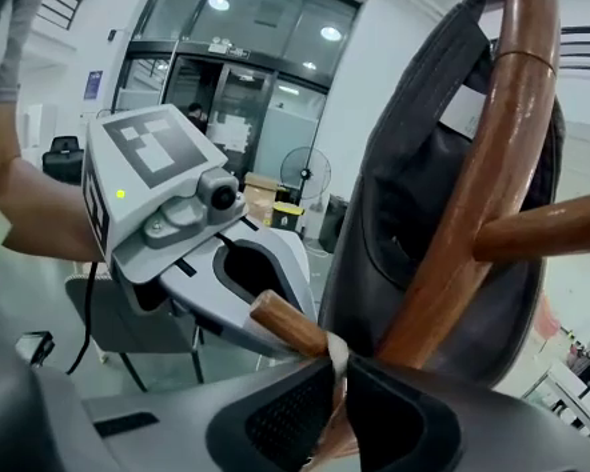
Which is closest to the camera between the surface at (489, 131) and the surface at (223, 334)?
the surface at (489, 131)

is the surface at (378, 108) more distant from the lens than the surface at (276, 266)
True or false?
true

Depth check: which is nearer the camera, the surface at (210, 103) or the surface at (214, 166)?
the surface at (214, 166)

